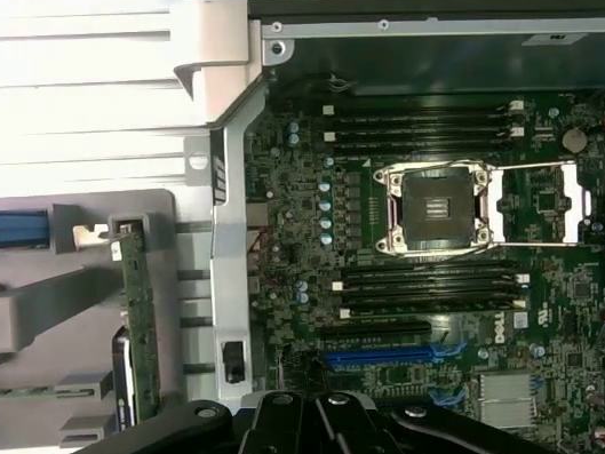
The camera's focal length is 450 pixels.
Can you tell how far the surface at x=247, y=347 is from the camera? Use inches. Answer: Estimated at 8.2 in.
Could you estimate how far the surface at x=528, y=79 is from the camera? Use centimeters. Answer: I'd estimate 33.6 cm.
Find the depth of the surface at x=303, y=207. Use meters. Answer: The surface at x=303, y=207 sits about 0.358 m away.
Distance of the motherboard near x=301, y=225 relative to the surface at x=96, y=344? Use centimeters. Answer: About 19.6 cm apart.
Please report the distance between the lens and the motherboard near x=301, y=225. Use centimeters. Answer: It's about 35.8 cm away.
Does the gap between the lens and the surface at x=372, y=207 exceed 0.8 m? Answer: No
